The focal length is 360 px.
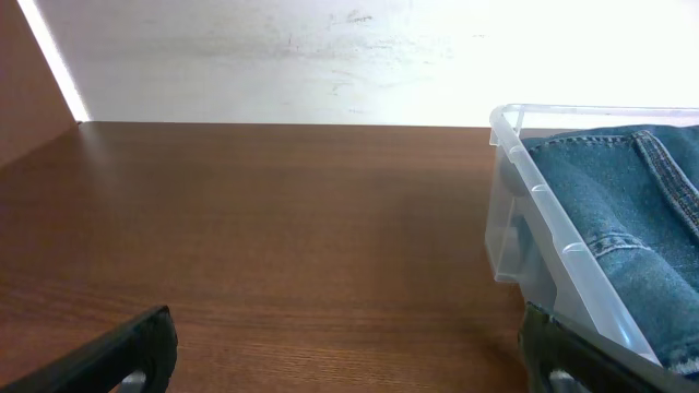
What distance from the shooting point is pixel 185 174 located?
1.609 ft

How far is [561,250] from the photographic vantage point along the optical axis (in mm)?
168

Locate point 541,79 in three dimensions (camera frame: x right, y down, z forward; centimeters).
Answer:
(29.7, -18.5, 55.0)

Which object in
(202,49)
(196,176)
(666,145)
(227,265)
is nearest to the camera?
(666,145)

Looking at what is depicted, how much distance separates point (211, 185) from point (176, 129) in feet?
0.730

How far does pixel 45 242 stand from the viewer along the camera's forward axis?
14.80 inches

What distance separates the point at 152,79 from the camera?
1.978 feet

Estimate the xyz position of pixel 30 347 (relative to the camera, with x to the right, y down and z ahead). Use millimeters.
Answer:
(-251, 118, 275)

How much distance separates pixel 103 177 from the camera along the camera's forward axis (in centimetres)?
48.9

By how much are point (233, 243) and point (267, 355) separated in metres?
0.140

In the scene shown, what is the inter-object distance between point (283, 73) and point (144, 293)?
39.8 cm

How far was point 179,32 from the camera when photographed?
0.558 metres

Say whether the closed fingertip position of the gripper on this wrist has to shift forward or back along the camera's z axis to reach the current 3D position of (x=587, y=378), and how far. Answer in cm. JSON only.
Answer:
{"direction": "back", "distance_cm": 2.5}

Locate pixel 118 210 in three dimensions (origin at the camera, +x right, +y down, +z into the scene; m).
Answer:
(-0.281, 0.015, 0.425)

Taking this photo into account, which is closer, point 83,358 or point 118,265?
point 83,358

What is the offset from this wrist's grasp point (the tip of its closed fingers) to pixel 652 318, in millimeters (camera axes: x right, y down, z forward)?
(127, 17, 52)

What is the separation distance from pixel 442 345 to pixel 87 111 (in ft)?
2.375

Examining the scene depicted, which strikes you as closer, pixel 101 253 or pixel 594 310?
pixel 594 310

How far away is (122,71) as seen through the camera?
600mm

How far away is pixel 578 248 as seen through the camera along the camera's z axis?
0.544 feet

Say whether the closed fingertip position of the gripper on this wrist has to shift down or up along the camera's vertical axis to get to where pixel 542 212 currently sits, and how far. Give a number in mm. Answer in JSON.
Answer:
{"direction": "up", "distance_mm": 26}

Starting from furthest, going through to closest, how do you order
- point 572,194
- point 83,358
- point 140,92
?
point 140,92 → point 572,194 → point 83,358

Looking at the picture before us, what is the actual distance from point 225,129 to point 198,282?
358 millimetres

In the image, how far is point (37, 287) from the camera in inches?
12.82

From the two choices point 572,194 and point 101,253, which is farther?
point 101,253

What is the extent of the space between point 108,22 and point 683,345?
74.4 centimetres

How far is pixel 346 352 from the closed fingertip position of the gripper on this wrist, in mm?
192
